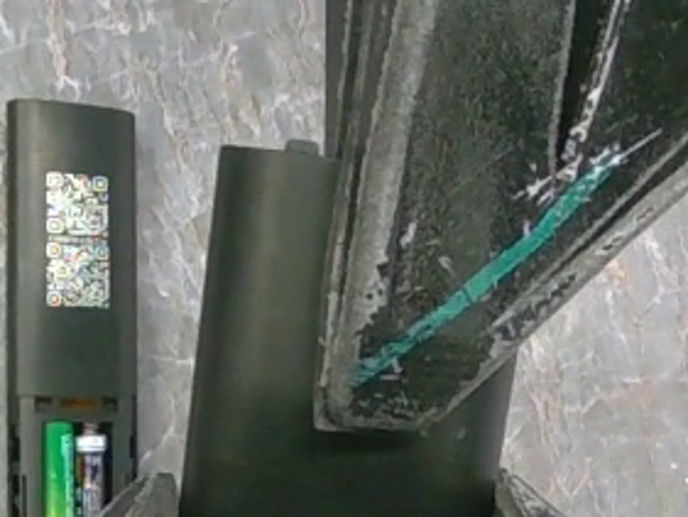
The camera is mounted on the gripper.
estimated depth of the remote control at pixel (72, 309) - 32 cm.
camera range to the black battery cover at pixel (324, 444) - 13 cm.
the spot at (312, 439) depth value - 13 cm.
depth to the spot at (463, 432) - 13 cm.
